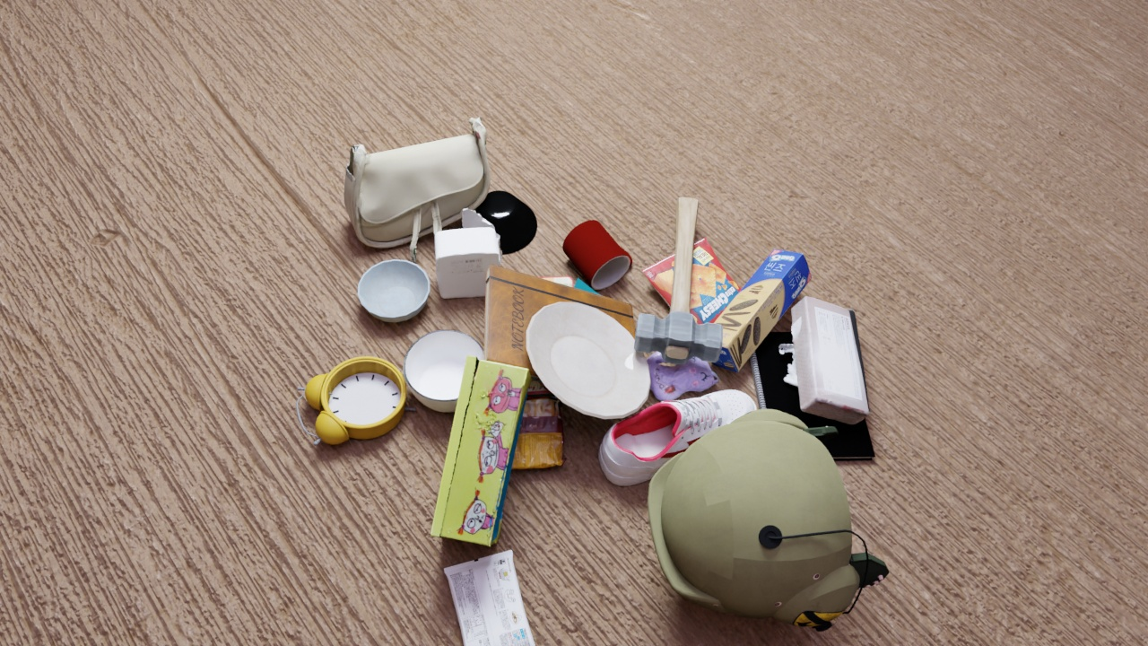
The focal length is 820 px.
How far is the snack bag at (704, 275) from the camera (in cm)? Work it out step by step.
Edge pixels: (670, 255), (714, 320)
Real size ≈ 12.1 cm
Apparent size = √((714 - 670)² + (320 - 255)²) = 78 px
Distance from the camera = focal length · real size / apparent size = 820 · 12.1 / 78 = 127.2 cm
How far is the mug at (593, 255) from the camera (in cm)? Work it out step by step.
Edge pixels: (571, 229), (619, 280)
Real size ≈ 10.9 cm
Apparent size = √((619 - 571)² + (280 - 229)²) = 70 px
Distance from the camera = focal length · real size / apparent size = 820 · 10.9 / 70 = 127.7 cm
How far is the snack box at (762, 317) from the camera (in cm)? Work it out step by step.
Edge pixels: (802, 254), (715, 365)
Real size ≈ 20.8 cm
Apparent size = √((802 - 715)² + (365 - 254)²) = 141 px
Distance from the camera = focal length · real size / apparent size = 820 · 20.8 / 141 = 121.0 cm
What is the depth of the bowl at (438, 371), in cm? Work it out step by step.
Edge pixels: (460, 331), (421, 403)
Real size ≈ 11.4 cm
Apparent size = √((460 - 421)² + (403 - 331)²) = 82 px
Distance from the camera = focal length · real size / apparent size = 820 · 11.4 / 82 = 114.0 cm
